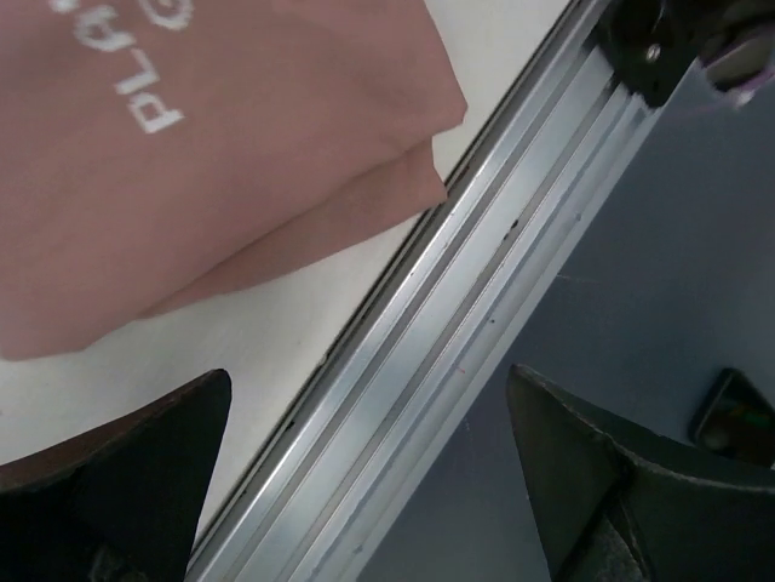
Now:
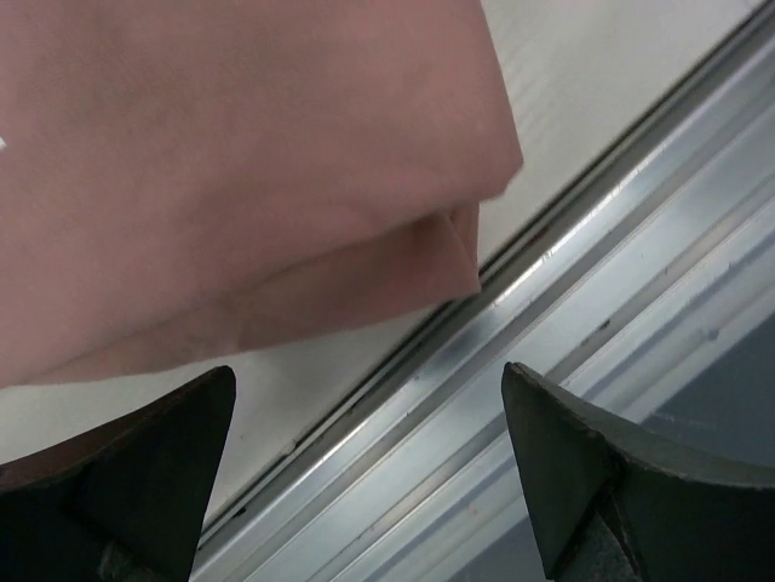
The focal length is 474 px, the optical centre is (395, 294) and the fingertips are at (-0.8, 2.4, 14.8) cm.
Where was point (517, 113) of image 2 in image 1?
[456, 75]
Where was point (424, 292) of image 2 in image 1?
[414, 202]
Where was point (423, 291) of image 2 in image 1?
[414, 201]
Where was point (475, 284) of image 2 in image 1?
[443, 193]
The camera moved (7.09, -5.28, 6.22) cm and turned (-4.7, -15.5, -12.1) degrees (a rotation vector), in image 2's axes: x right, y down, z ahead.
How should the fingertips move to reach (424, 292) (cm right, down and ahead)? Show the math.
In image 1: (414, 202)
Lens distortion: small
With the camera's turn undone = (414, 202) rotated by (4.7, 15.5, 12.1) degrees = (573, 175)
Shift in x = 573 − 424 = 149 px
Pixels from centre = 573 − 395 = 178 px
Depth = (focal length × move right − pixels from centre × move ahead) / shift = (474 × 7.09 − 178 × 6.22) / 149 = (3360.66 − 1107.16) / 149 = 2253.5 / 149 = 15.1 cm
Right of the camera = (x − centre x) × depth / focal length = (424 − 395) × 15.1 / 474 = 0.9 cm
Down from the camera = (y − centre y) × depth / focal length = (292 − 294) × 15.1 / 474 = -0.1 cm
From the fingertips = (right, down, depth) − fingertips = (0.9, -0.1, 15.1) − (-0.8, 2.4, 14.8) = (1.7, -2.5, 0.3) cm
Between the fingers? no
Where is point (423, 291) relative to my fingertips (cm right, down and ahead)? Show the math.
In image 1: (414, 201)
Lens distortion: small
With the camera's turn undone = (414, 201) rotated by (4.7, 15.5, 12.1) degrees = (573, 174)
Shift in x = 573 − 423 = 150 px
Pixels from centre = 573 − 395 = 178 px
Depth = (focal length × move right − pixels from centre × move ahead) / shift = (474 × 7.09 − 178 × 6.22) / 150 = (3360.66 − 1107.16) / 150 = 2253.5 / 150 = 15.0 cm
Right of the camera = (x − centre x) × depth / focal length = (423 − 395) × 15.0 / 474 = 0.9 cm
Down from the camera = (y − centre y) × depth / focal length = (291 − 294) × 15.0 / 474 = -0.1 cm
From the fingertips = (right, down, depth) − fingertips = (0.9, -0.1, 15.0) − (-0.8, 2.4, 14.8) = (1.7, -2.5, 0.2) cm
Between the fingers? no
